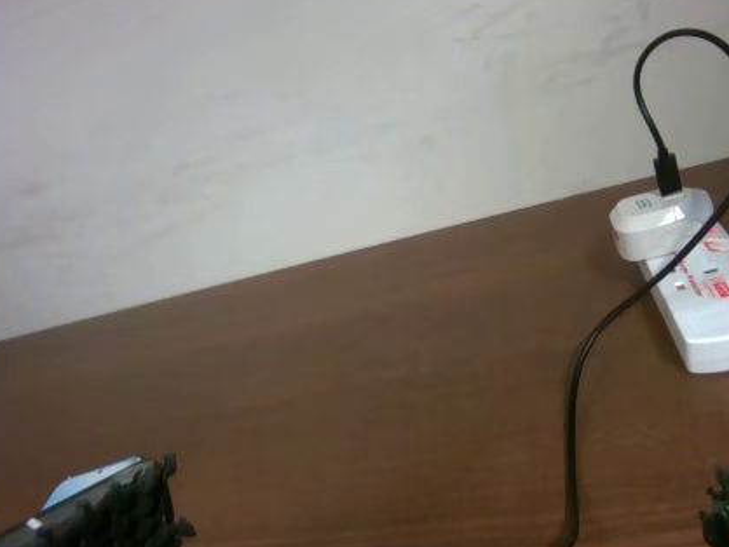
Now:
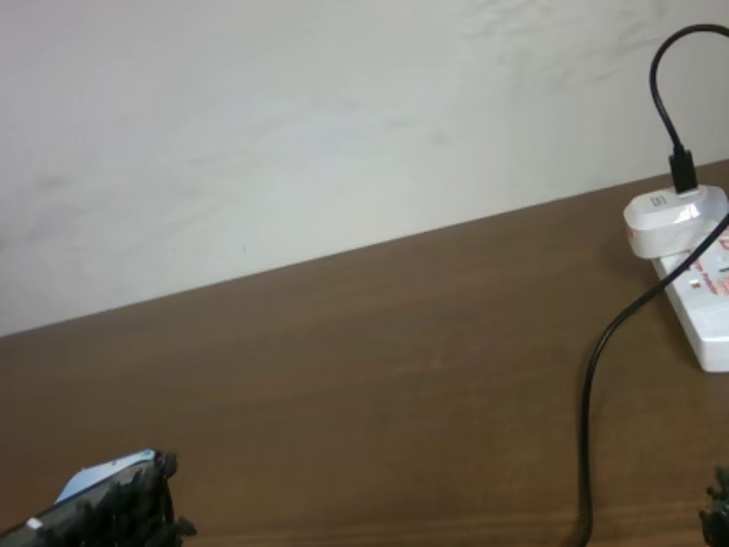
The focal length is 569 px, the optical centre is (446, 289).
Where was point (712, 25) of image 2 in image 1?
[693, 29]
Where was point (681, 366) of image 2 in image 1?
[666, 368]
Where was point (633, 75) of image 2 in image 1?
[619, 79]
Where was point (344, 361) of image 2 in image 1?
[333, 365]
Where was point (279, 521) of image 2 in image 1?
[268, 527]
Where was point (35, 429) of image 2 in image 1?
[23, 437]
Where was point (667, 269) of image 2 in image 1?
[652, 271]
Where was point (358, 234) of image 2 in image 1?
[347, 238]
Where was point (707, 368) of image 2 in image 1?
[692, 369]
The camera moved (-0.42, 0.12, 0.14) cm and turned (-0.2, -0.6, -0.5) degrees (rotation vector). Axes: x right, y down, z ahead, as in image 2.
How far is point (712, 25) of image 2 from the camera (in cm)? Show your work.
Match in image 1: (693, 29)
Lens distortion: small
With the camera's turn undone = (693, 29) rotated by (0.2, 0.6, 0.5) degrees = (703, 28)
Shift in x = 703 - 712 = -9 px, too small to triangulate
Depth by eye: about 51.2 cm
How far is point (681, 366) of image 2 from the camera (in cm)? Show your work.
Match in image 1: (666, 368)
Lens distortion: small
With the camera's turn undone = (666, 368) rotated by (0.2, 0.6, 0.5) degrees = (672, 368)
Shift in x = 672 - 681 = -9 px, too small to triangulate
Depth by eye: about 34.7 cm
